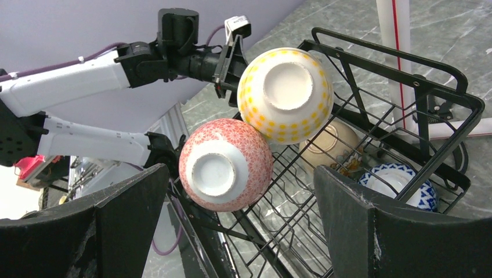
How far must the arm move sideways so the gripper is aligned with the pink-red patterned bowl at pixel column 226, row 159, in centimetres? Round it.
left: 2 centimetres
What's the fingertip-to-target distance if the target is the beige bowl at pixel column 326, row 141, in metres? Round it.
about 0.30 metres
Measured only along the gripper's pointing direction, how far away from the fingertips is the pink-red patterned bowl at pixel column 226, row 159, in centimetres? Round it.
about 7 centimetres
